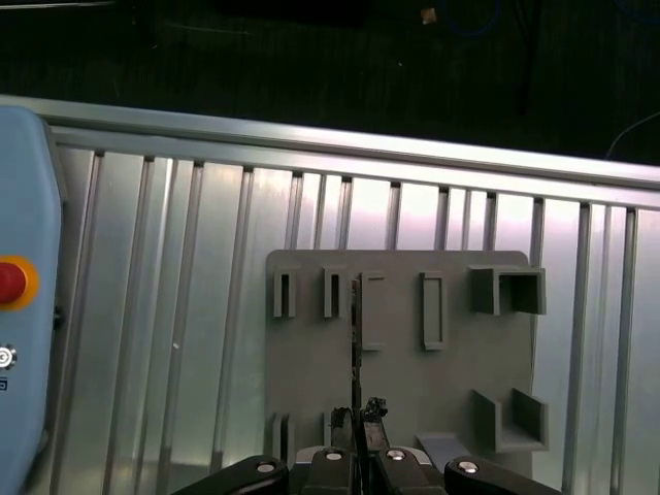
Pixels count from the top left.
distance camera the flat grey plastic tray at (413, 391)
Use centimetres.
About 31.4 cm.
What is the distance between the camera and point (656, 330) (centimetres)?
Depth: 33.1 cm.
In this picture, how far from the camera is point (250, 249) (centimetres)?
That's 31.9 cm.
What is the distance between the camera and point (462, 237) (centimetres)?
Approximately 32.8 cm.
Work out whether point (380, 104) or point (501, 321) is the more distant one.
Point (380, 104), by depth.
